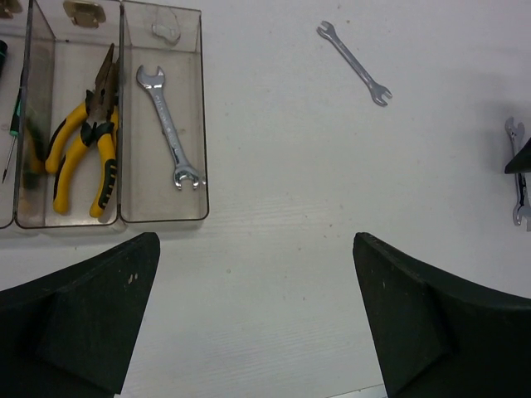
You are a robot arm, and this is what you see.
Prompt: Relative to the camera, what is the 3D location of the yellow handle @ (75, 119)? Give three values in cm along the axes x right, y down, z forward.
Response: [-19.4, -8.5, 32.4]

